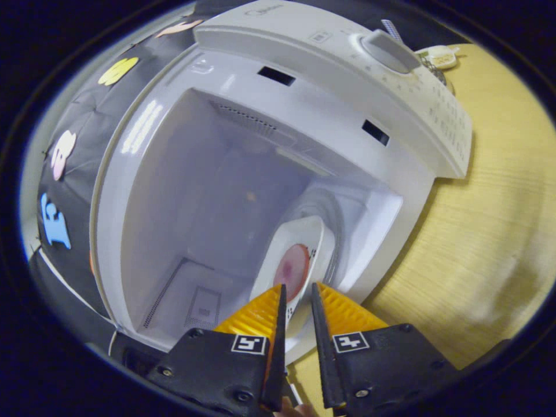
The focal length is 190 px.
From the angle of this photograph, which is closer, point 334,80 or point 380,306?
point 334,80

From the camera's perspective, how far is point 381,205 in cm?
14.1

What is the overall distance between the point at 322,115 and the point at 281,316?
13.1 cm

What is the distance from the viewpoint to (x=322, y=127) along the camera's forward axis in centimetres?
9.5

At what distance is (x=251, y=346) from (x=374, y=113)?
0.499 ft

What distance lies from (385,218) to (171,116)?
17.5 cm

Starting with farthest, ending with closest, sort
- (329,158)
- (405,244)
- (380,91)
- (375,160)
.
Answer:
(405,244)
(329,158)
(375,160)
(380,91)

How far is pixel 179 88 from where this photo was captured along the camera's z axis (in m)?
0.074

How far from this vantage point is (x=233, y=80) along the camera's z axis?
0.253 ft

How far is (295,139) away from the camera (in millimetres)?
117

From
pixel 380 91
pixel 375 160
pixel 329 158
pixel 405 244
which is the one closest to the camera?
pixel 380 91

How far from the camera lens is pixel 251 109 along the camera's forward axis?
0.288 feet

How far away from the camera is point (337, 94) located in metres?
0.087

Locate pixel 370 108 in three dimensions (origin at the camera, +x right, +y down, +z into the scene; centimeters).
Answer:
(5.5, -7.0, 8.8)

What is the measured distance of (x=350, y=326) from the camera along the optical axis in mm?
72

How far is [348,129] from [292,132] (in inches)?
1.35

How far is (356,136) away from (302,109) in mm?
38

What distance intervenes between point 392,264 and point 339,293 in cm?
8.3

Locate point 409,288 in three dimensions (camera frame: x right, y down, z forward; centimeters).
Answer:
(11.7, 8.2, 12.2)

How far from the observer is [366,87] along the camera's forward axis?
2.76 inches

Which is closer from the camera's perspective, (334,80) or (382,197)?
(334,80)

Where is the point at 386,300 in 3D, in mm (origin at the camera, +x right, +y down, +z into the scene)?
(104, 102, 138)

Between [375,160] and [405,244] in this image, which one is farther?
[405,244]
